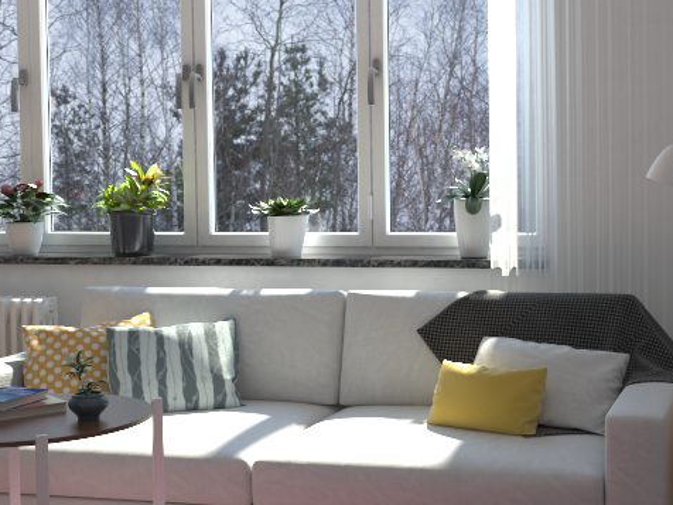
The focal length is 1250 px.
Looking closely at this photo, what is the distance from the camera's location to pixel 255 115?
5205 millimetres

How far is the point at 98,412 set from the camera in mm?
3175

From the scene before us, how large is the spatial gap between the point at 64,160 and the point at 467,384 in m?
2.38

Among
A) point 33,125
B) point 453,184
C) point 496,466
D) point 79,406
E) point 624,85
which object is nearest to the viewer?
point 79,406

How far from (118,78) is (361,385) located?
72.8 inches

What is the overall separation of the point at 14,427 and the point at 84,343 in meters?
1.43

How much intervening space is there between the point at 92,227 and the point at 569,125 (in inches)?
85.4

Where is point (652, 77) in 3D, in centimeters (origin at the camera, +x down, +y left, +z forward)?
(-62, -111, 430)

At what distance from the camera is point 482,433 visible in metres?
3.83

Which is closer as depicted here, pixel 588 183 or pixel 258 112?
pixel 588 183

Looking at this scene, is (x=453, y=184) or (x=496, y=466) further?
(x=453, y=184)

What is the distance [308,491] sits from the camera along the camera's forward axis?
3.71 meters

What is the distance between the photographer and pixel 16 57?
5.56 meters

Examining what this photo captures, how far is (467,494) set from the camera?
354 cm

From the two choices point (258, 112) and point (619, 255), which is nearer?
point (619, 255)

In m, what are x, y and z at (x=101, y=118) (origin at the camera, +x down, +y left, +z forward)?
(-0.57, 0.98, 5.44)

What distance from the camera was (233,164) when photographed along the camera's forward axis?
17.2 ft

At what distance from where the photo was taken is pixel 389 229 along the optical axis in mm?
5030

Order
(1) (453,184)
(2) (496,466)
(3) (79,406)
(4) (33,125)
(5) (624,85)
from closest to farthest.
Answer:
(3) (79,406), (2) (496,466), (5) (624,85), (1) (453,184), (4) (33,125)

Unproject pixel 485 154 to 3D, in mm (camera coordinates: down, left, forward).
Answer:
(-381, -581, 4857)

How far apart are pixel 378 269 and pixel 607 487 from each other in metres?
1.61

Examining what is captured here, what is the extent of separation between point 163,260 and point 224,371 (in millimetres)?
816

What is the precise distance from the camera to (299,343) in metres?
4.50
